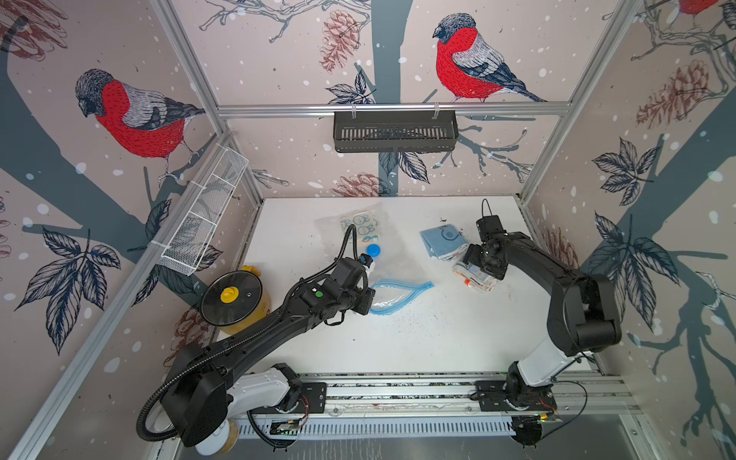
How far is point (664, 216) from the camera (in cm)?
61.4
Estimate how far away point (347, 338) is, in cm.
85.1
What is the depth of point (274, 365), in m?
0.67
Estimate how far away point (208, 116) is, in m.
0.93
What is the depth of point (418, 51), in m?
0.84
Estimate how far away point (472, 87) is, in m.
0.92
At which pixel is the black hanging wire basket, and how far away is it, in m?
(354, 131), 0.954 m
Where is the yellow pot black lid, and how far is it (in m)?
(231, 296), 0.791 m
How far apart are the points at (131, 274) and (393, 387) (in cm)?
69.3
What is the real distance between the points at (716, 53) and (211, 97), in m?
1.23
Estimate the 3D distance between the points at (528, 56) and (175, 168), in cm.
108.7
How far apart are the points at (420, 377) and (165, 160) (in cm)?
93.4
